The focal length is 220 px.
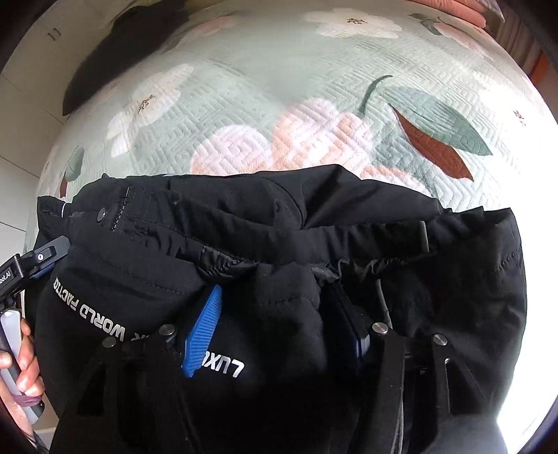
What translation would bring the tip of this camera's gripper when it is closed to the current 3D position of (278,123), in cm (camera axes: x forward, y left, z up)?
(11.4, 0.2, 17.0)

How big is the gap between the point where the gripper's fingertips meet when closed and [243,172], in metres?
0.150

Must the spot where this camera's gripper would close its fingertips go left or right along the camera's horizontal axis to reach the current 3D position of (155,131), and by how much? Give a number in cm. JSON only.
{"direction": "left", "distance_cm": 21.5}

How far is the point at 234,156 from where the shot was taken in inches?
9.50

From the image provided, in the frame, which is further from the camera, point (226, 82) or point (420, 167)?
point (226, 82)

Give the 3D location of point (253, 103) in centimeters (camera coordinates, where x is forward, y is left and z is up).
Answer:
(26.4, 3.6, 18.0)

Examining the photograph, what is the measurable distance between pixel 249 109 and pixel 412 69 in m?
0.298

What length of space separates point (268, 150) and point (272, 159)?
1.4cm

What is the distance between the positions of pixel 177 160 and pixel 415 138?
313mm

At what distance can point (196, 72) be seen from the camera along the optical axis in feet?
1.089

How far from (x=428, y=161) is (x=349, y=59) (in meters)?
0.230

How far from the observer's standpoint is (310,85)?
0.255m

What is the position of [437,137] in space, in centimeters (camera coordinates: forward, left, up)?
(19.9, -20.4, 11.9)

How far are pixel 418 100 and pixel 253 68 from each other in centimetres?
27.6

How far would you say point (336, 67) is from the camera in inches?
10.26

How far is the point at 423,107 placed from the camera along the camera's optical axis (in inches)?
8.45

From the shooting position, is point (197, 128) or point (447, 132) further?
point (197, 128)

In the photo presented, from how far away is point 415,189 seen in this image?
0.621 feet

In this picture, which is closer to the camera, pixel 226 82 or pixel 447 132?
pixel 447 132

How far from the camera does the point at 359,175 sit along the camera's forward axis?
0.205 meters

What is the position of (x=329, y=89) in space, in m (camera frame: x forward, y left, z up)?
(0.247, -0.071, 0.197)

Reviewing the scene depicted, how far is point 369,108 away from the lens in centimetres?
22.7

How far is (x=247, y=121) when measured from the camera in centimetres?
25.5

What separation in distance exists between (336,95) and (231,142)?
15.6 centimetres
